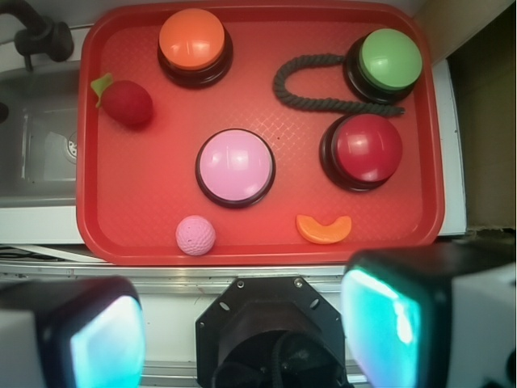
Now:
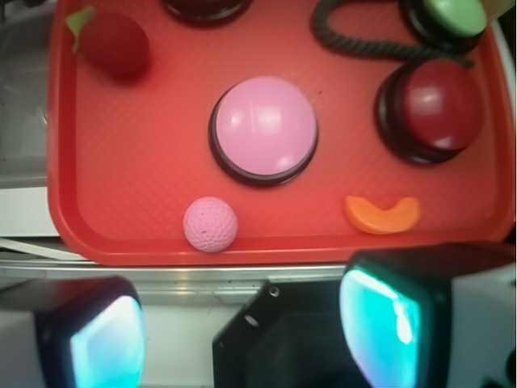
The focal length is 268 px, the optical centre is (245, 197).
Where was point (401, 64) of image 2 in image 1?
[341, 115]
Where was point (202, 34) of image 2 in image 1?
[192, 94]
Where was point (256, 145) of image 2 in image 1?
[228, 179]
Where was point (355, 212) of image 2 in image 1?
[302, 227]
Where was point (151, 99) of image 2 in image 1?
[154, 142]
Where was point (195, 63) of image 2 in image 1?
[186, 116]
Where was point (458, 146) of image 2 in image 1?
[381, 178]
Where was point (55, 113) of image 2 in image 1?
[82, 151]
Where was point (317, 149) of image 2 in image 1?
[274, 180]
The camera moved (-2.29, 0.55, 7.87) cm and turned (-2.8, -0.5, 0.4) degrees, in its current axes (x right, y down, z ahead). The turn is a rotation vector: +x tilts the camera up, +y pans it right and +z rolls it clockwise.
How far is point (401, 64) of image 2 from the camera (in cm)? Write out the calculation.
Match in image 1: (341, 115)
Lens distortion: too large to triangulate
Estimated depth ≈ 22.5 cm
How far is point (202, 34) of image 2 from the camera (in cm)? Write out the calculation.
Match in image 1: (192, 94)
Lens distortion: too large to triangulate
Estimated depth ≈ 22.4 cm
